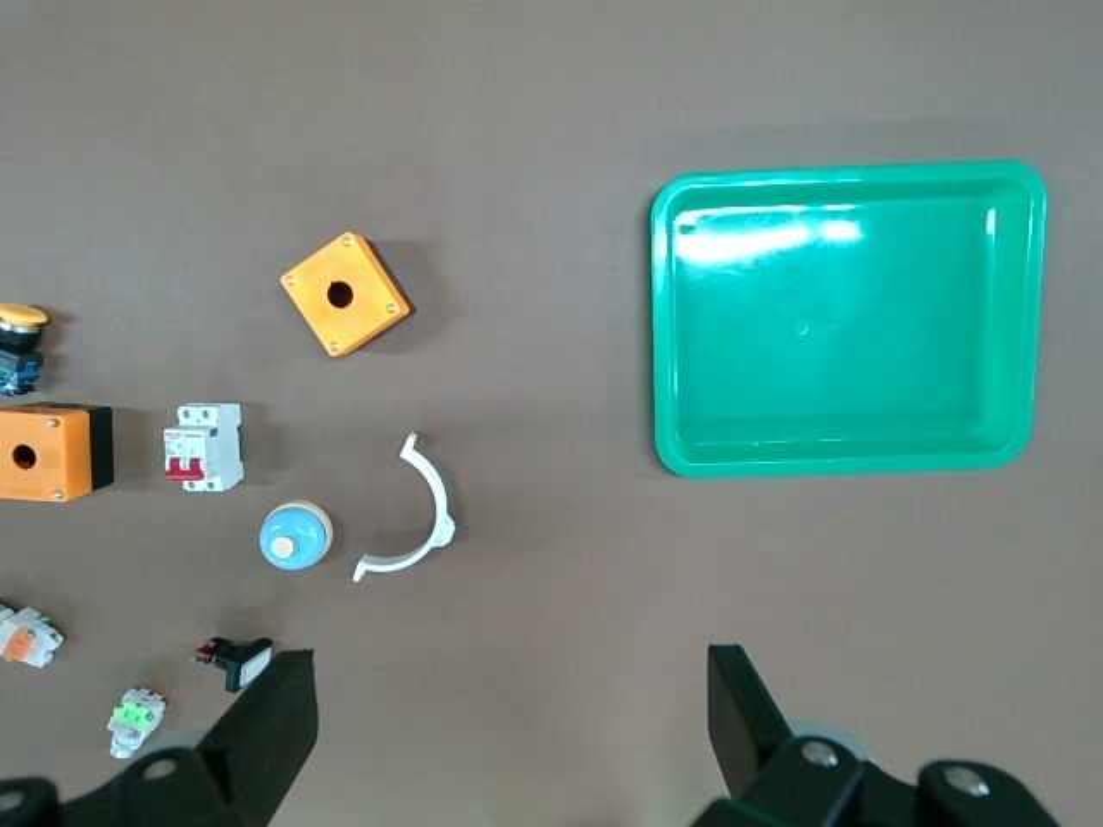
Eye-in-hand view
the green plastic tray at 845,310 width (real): 33.0 cm.
